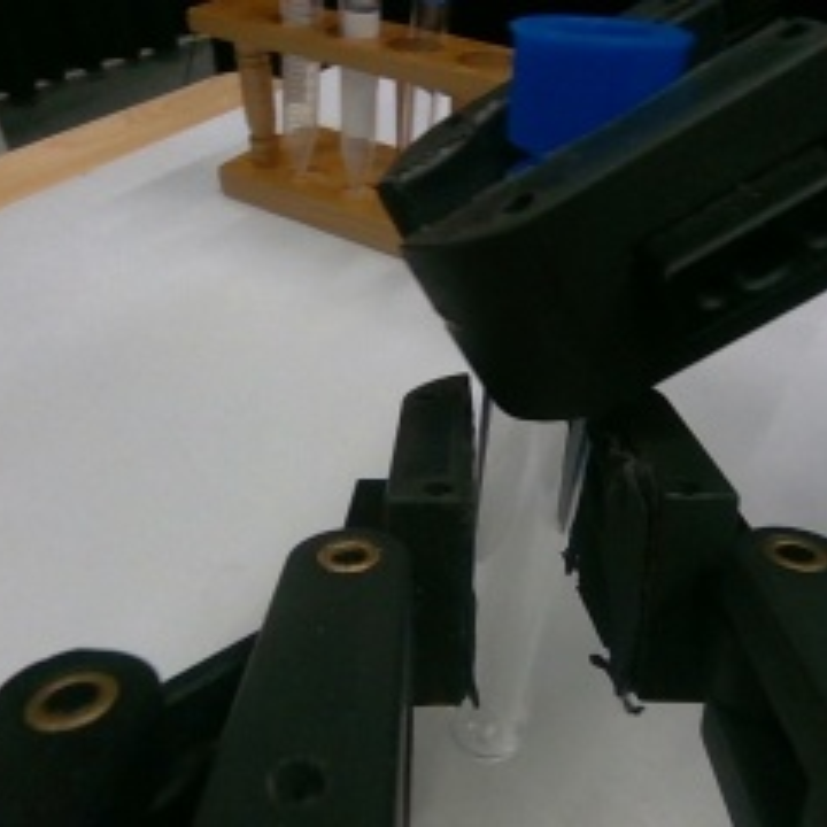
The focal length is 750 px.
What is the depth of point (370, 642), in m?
0.06
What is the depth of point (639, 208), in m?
0.07
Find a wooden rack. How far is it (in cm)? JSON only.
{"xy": [456, 67], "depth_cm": 27.4}
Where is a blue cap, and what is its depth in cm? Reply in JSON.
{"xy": [594, 60], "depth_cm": 7.0}
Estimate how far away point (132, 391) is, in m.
0.27
